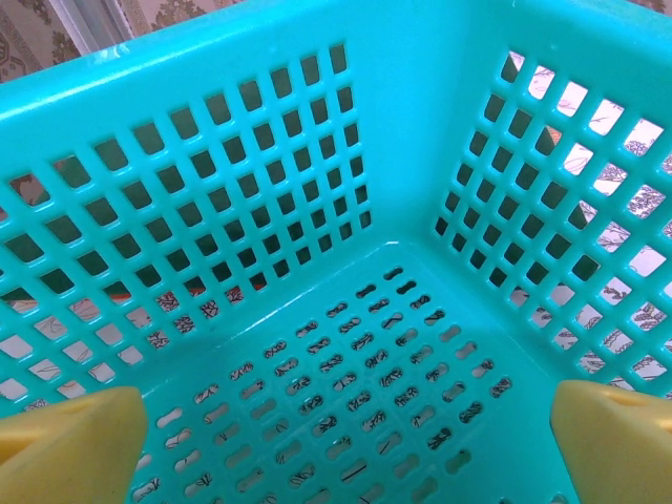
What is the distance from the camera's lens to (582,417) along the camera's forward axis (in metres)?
0.082

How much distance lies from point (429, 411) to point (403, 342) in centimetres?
3.4

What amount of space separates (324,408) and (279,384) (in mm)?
24

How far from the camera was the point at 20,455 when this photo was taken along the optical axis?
6.4cm

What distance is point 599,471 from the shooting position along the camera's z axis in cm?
7.7

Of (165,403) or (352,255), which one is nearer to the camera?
(165,403)

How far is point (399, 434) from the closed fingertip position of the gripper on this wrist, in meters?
0.084

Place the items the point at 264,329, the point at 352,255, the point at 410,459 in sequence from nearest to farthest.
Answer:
the point at 410,459, the point at 264,329, the point at 352,255

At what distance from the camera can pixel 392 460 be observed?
159mm

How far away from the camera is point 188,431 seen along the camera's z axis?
0.576 ft

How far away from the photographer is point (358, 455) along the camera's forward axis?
16.1cm

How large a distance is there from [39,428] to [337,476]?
0.377 ft

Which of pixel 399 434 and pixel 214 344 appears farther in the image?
pixel 214 344

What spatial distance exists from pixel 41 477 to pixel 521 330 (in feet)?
0.578

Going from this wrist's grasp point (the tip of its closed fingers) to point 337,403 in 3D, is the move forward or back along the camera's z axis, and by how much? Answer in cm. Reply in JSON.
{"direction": "forward", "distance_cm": 8.2}

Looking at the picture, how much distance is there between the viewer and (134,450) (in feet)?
0.298

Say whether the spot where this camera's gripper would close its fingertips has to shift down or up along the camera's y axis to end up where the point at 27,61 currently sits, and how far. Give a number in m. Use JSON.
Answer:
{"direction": "up", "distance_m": 0.194}

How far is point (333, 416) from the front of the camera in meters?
0.172

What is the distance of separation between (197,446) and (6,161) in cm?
12.6

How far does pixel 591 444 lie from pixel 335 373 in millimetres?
118

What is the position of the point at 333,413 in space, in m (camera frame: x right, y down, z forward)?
(-0.003, 0.068, 0.173)

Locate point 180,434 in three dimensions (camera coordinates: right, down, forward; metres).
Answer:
(-0.069, 0.078, 0.175)

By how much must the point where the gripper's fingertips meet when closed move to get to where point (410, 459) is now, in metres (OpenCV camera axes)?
(0.026, 0.046, 0.065)

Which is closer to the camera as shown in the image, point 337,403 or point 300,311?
point 337,403

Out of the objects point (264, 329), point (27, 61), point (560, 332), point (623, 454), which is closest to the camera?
point (623, 454)

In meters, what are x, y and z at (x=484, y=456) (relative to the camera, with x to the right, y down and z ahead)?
(0.056, 0.078, 0.156)

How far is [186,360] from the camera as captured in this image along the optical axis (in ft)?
0.634
